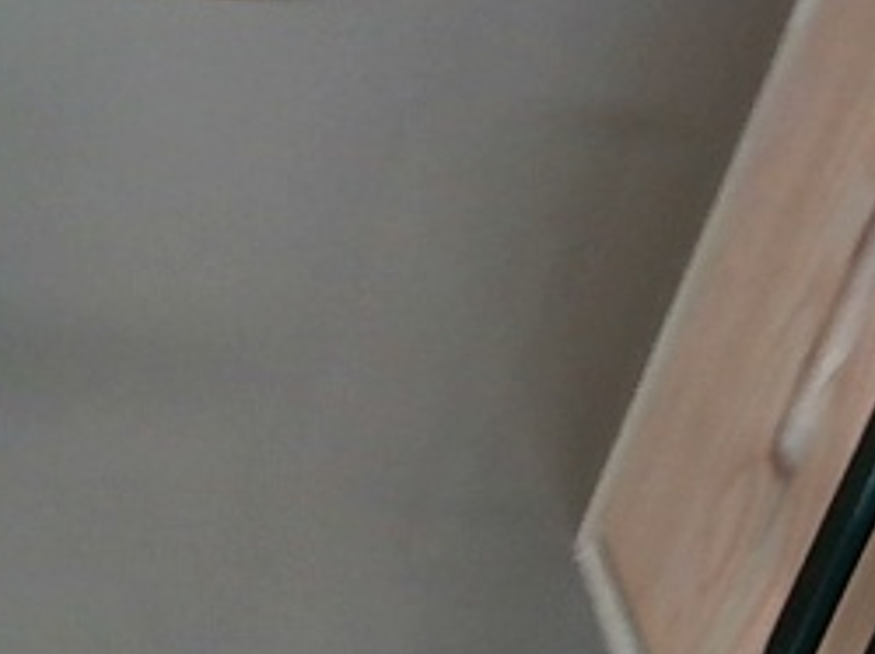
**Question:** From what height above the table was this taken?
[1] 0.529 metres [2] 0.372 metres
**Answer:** 1

